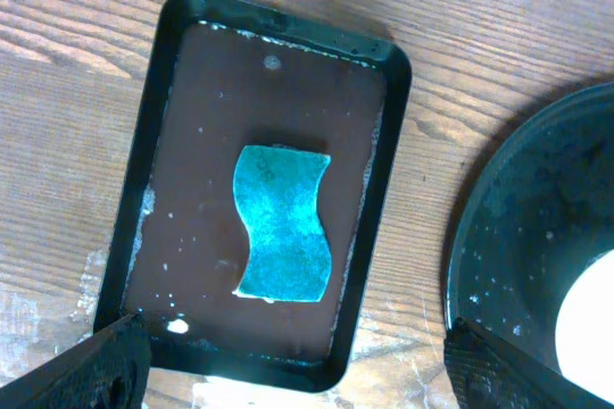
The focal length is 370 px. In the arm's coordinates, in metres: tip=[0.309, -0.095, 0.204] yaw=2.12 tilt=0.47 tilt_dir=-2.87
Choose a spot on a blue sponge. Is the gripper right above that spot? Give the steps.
Blue sponge: pixel (282, 223)
Spot straight below the gripper: (261, 244)
Gap right in the picture ≈ 0.016 m
Gap up in the picture ≈ 0.017 m
Picture right, in the arm's axes = (cos(yaw), sin(yaw)) = (cos(2.12), sin(2.12)) = (-0.522, 0.853)
Picture up, in the arm's axes = (-sin(yaw), cos(yaw)) = (-0.853, -0.522)
Move = gap right * picture right + gap up * picture up = 0.016 * (-0.522, 0.853) + 0.017 * (-0.853, -0.522) = (-0.023, 0.005) m
Goal = tip + move = (0.309, -0.095) + (-0.023, 0.005) = (0.286, -0.090) m
Distance to move = sqrt((-0.023)^2 + 0.005^2) = 0.024 m
Lined up (within 0.02 m)? 0.024 >= 0.02, so no
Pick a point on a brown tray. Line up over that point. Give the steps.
Brown tray: pixel (205, 125)
Spot straight below the gripper: (261, 244)
Gap right in the picture ≈ -0.046 m
Gap up in the picture ≈ 0.095 m
Picture right, in the arm's axes = (cos(yaw), sin(yaw)) = (cos(2.12), sin(2.12)) = (-0.522, 0.853)
Picture up, in the arm's axes = (-sin(yaw), cos(yaw)) = (-0.853, -0.522)
Move = gap right * picture right + gap up * picture up = -0.046 * (-0.522, 0.853) + 0.095 * (-0.853, -0.522) = (-0.057, -0.089) m
Goal = tip + move = (0.309, -0.095) + (-0.057, -0.089) = (0.252, -0.184) m
Distance to move = sqrt((-0.057)^2 + (-0.089)^2) = 0.106 m
Lined up to begin with (within 0.02 m)? 0.106 >= 0.02, so no
